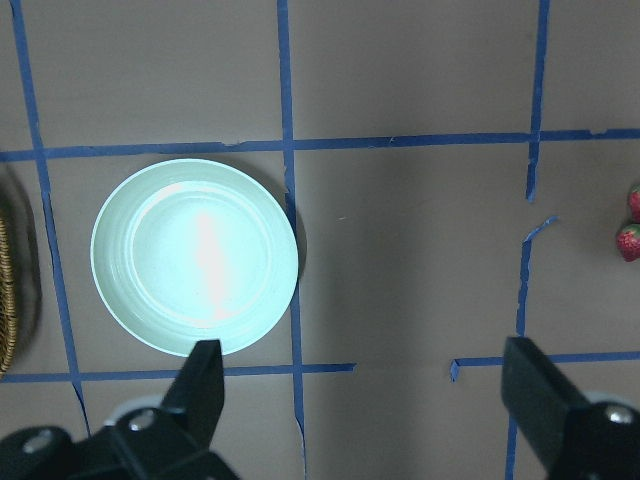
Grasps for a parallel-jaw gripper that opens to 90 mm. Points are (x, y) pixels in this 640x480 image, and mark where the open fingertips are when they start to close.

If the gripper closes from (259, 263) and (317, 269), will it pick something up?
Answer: Yes

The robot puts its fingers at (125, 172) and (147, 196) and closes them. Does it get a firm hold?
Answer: Yes

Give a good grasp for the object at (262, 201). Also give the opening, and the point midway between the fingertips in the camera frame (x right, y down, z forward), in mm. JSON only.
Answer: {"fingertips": [[189, 137], [202, 197]], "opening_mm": 55, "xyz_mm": [-121, -64, 431]}

